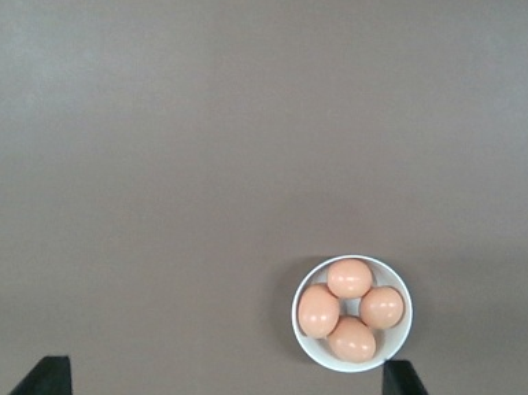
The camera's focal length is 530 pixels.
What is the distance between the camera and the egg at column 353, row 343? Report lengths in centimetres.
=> 52
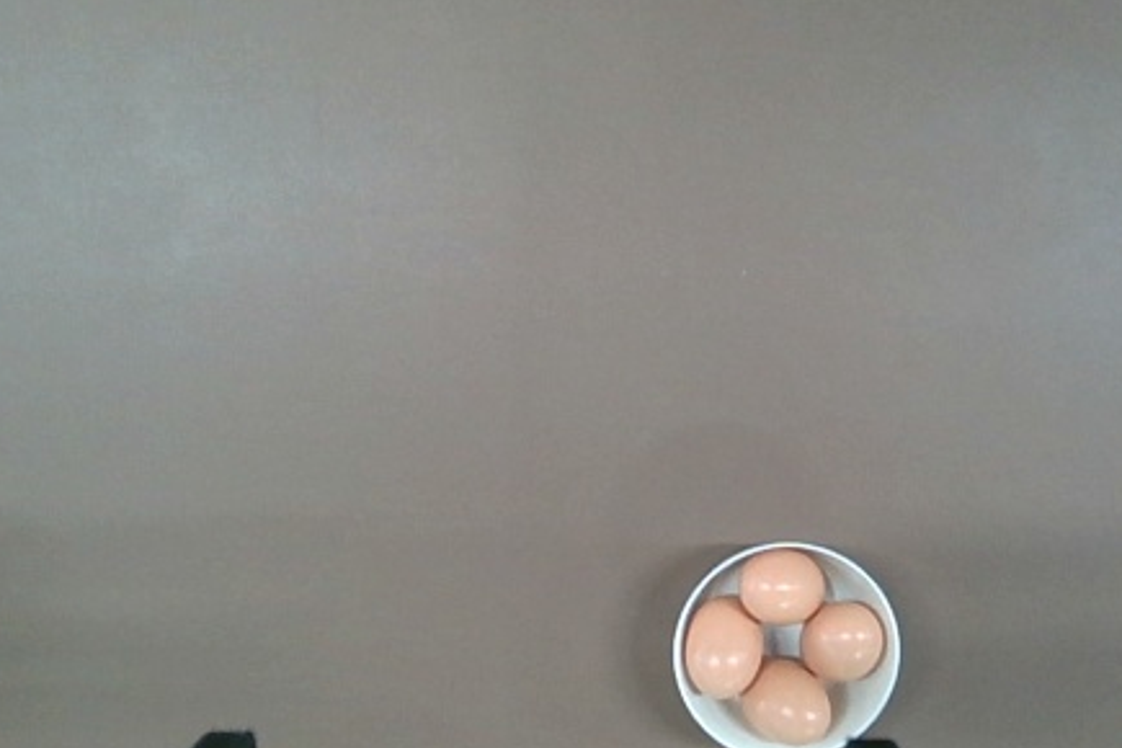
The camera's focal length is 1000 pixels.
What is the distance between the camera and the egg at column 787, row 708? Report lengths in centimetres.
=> 52
